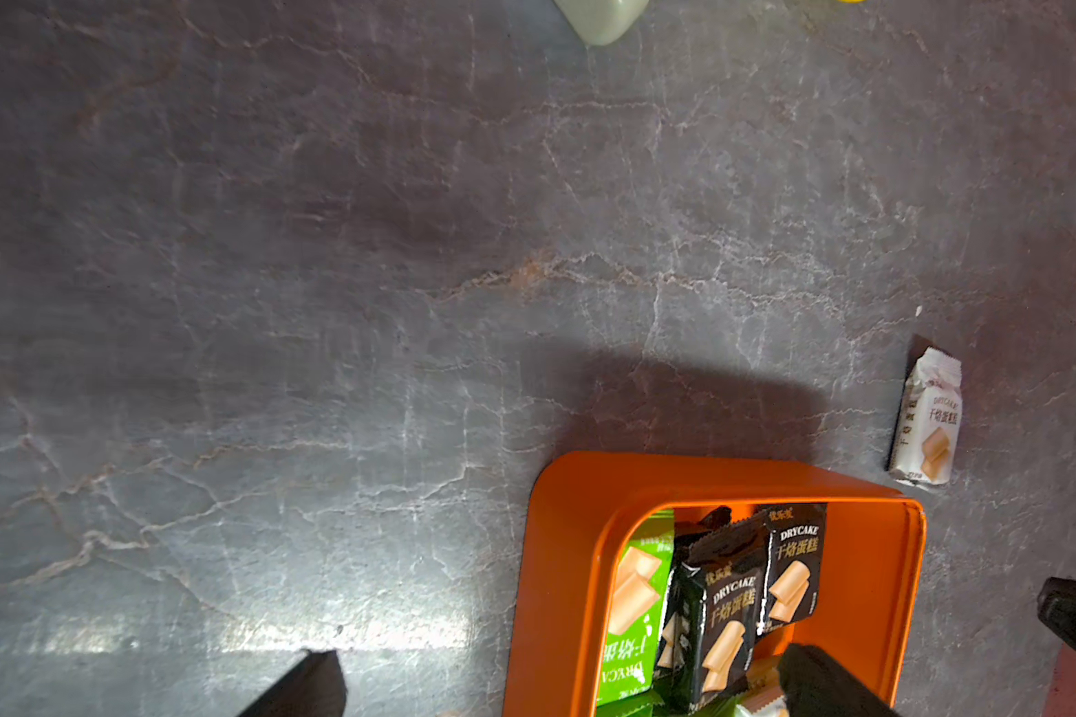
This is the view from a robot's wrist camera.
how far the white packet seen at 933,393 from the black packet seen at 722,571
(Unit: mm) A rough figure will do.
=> 214
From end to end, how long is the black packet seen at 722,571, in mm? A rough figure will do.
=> 75
